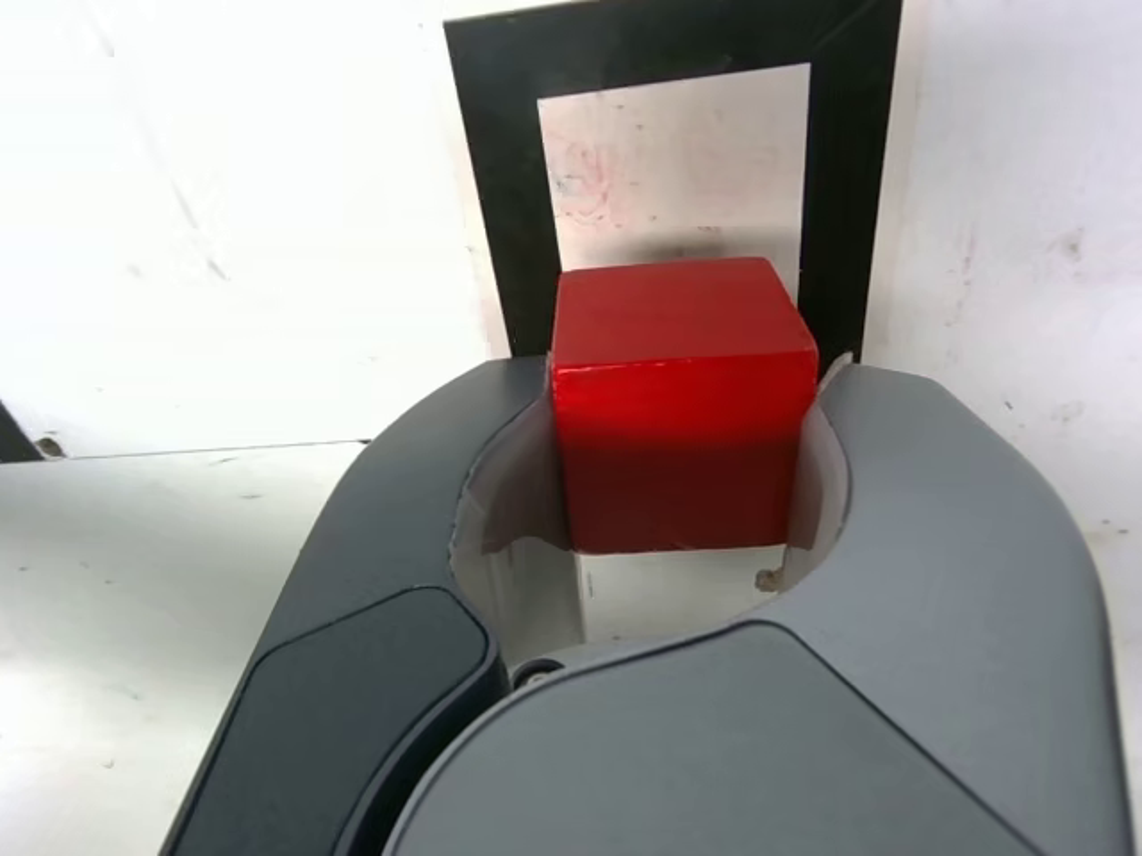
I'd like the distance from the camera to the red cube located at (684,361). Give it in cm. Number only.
10.1
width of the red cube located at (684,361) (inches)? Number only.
1.5
